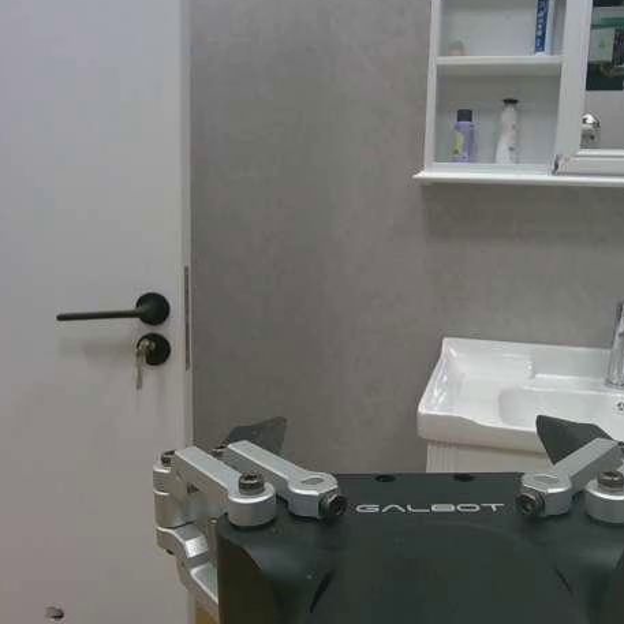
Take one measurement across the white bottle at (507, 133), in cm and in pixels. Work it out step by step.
Actual size ≈ 14.1 cm
Endpoints: (507, 98), (507, 163)
Size in pixels = 163 − 98 = 65 px
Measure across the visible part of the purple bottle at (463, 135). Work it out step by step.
Actual size ≈ 11.4 cm
Endpoints: (463, 109), (463, 161)
Size in pixels = 161 − 109 = 52 px
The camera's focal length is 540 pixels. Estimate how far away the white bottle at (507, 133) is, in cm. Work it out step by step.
Depth = focal length × actual size / size in pixels = 540 × 14.1 / 65 = 117.1 cm
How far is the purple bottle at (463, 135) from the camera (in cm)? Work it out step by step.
Depth = focal length × actual size / size in pixels = 540 × 11.4 / 52 = 118.4 cm
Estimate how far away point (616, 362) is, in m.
1.158
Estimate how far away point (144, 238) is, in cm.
81.9
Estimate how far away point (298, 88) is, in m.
1.284
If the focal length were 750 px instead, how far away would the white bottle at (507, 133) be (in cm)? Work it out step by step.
Depth = focal length × actual size / size in pixels = 750 × 14.1 / 65 = 162.7 cm
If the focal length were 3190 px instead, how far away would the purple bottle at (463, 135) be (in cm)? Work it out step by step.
Depth = focal length × actual size / size in pixels = 3190 × 11.4 / 52 = 699.3 cm
